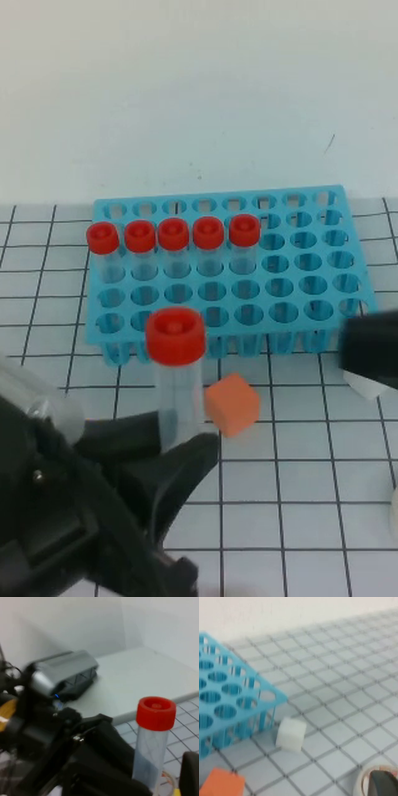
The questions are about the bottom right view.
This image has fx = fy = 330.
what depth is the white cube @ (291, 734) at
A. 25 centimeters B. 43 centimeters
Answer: B
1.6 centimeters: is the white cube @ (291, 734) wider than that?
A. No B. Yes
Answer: B
